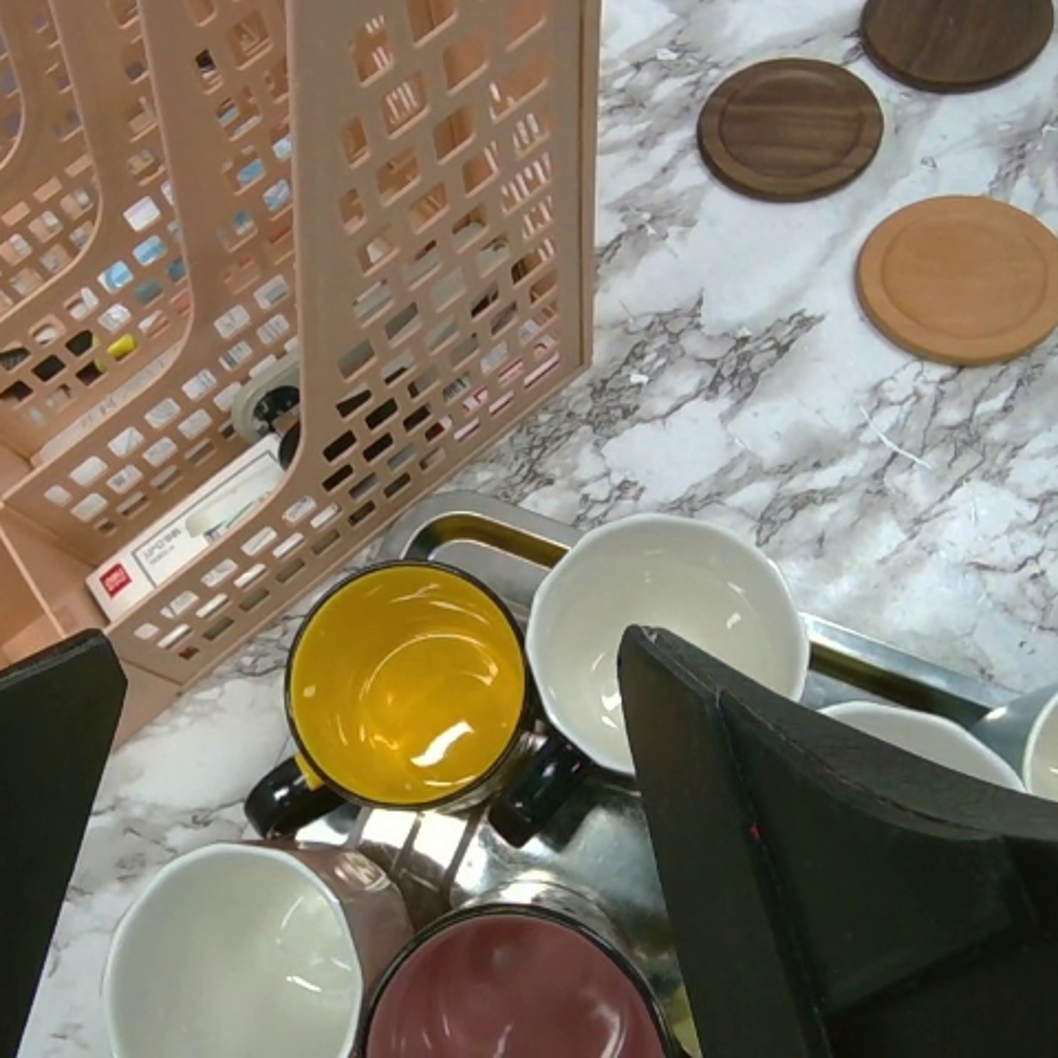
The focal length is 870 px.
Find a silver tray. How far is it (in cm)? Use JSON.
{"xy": [468, 525], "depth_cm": 40.3}
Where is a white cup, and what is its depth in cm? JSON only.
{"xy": [693, 578], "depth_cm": 27.9}
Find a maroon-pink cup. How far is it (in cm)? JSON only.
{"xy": [512, 992], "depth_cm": 25.6}
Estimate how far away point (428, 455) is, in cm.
38.9
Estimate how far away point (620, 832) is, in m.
0.352
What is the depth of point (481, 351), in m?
0.348
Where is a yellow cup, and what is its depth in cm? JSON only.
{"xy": [406, 684], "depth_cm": 37.5}
